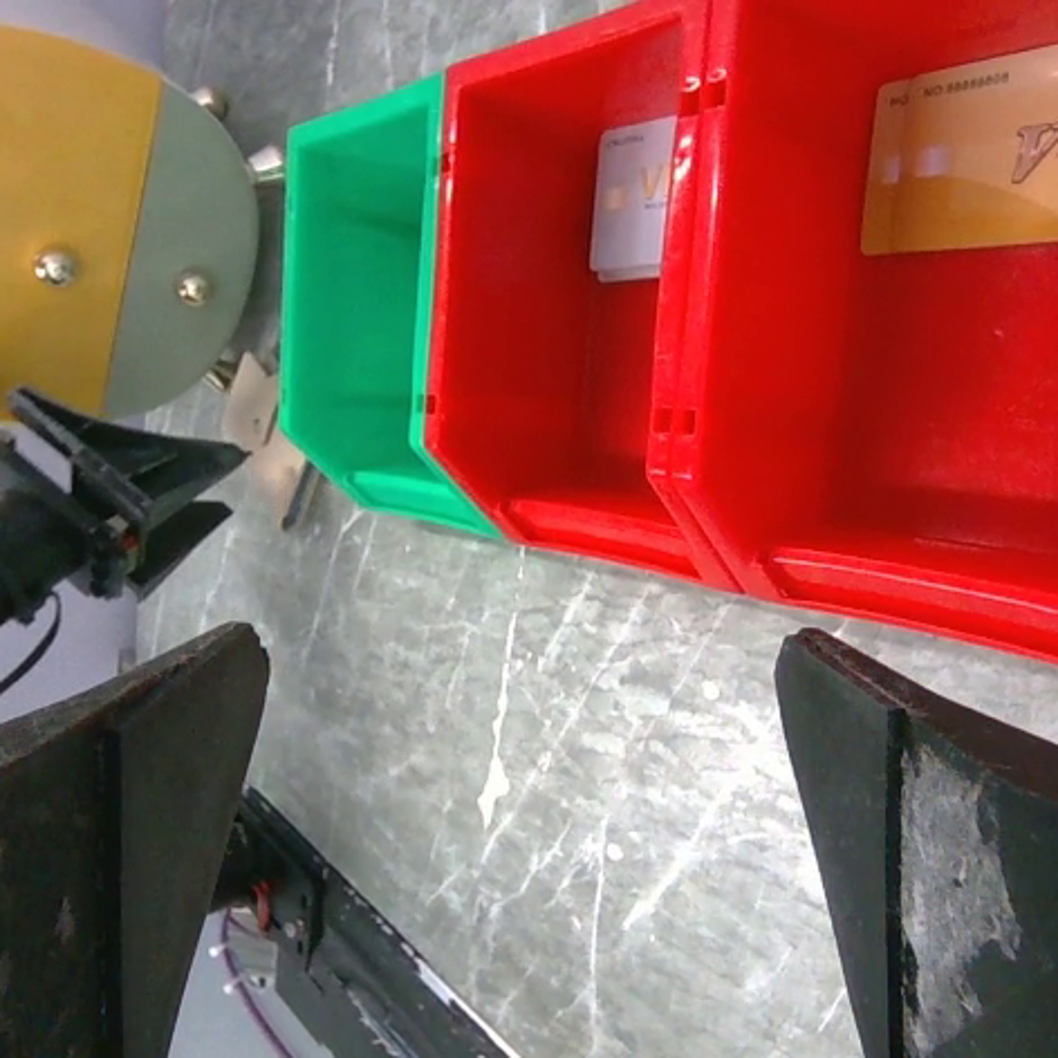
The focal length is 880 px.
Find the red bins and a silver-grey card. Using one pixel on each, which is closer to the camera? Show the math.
Red bins: at (942, 561), depth ≈ 24.6 cm
Silver-grey card: at (633, 191), depth ≈ 34.2 cm
Comparison: 24.6 < 34.2
Closer: red bins
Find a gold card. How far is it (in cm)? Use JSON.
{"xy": [1021, 140], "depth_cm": 25.2}
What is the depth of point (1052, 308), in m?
0.25
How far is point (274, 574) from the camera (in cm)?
60.6
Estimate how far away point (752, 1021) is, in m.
0.34
